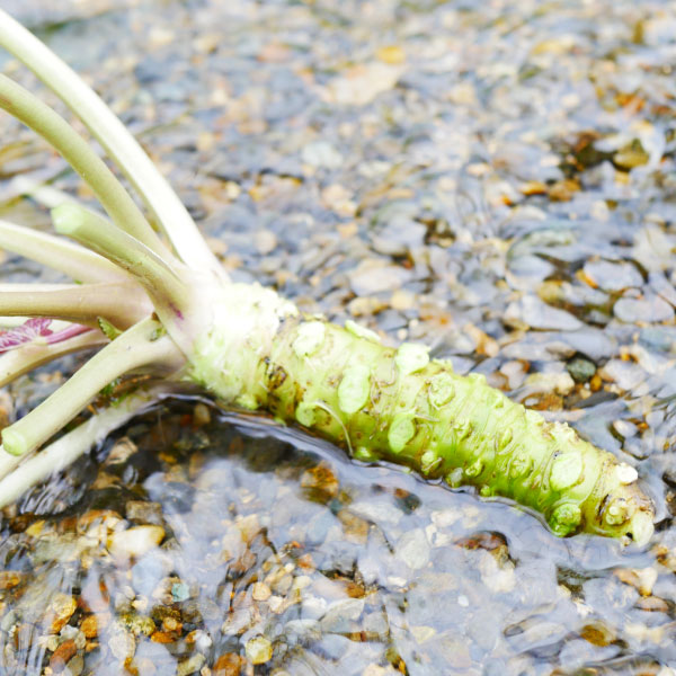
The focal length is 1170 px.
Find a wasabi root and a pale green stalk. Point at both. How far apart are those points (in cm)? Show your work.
Wasabi root: pixel (415, 416), depth ≈ 31.6 cm
Pale green stalk: pixel (127, 259), depth ≈ 29.2 cm
Gap across the image ≈ 8.4 cm
Depth gap = 31.6 - 29.2 = 2.4 cm
Straight-line distance = sqrt(gap across the image^2 + depth gap^2) = sqrt(8.4^2 + 2.4^2) = 8.7 cm
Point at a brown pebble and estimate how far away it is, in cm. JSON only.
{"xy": [60, 612], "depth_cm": 31.5}
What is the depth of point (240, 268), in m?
0.390
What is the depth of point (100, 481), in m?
0.340
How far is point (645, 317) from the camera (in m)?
0.360
